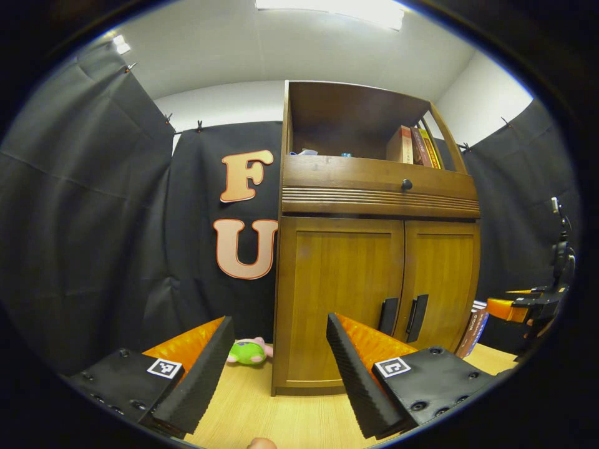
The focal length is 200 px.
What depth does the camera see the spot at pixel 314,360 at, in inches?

15.0 in

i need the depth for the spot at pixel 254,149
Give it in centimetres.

108.9 cm

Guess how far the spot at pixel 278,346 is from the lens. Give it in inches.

15.0 in

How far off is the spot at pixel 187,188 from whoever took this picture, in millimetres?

989 mm

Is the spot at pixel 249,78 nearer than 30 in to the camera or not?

No

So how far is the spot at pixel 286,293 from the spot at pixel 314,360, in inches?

8.7 in

